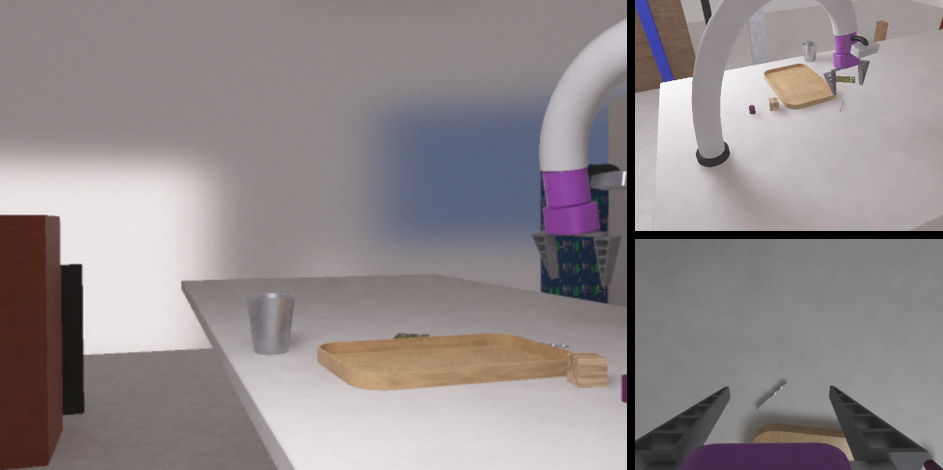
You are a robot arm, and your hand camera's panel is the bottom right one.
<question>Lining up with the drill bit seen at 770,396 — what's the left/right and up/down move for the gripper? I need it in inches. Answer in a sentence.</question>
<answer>To line the gripper up with the drill bit seen at 770,396, it should move 0.9 in left and 2.5 in down.</answer>
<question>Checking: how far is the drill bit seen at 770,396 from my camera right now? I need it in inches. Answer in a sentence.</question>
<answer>In this image, the depth of the drill bit seen at 770,396 is roughly 9.6 in.</answer>
